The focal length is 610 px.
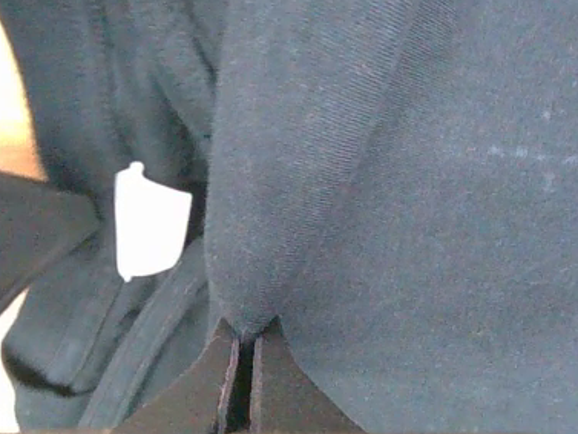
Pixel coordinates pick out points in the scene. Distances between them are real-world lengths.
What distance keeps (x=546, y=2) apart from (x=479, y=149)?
3.7 cm

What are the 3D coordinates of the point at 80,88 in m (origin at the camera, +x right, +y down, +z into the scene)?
(-0.058, -0.036, 0.169)

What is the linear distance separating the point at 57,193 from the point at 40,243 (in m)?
0.015

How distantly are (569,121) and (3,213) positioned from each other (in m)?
0.148

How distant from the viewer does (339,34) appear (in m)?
0.130

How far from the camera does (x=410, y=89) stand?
0.152 m

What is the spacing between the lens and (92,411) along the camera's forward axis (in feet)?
0.658

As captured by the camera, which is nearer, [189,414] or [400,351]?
[189,414]

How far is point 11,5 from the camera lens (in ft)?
0.544

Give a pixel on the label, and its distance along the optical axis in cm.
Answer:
[152, 220], 18.2 cm

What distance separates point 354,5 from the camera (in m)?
0.129

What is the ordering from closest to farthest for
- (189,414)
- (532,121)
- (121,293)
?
(189,414) → (532,121) → (121,293)

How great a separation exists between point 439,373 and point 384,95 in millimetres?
89

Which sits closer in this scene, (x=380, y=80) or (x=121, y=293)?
(x=380, y=80)

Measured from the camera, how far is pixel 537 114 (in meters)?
0.156

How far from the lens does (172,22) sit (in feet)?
0.525

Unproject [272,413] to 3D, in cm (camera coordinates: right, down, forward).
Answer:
(-0.2, 2.8, 8.6)

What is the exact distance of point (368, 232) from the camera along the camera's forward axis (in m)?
0.162
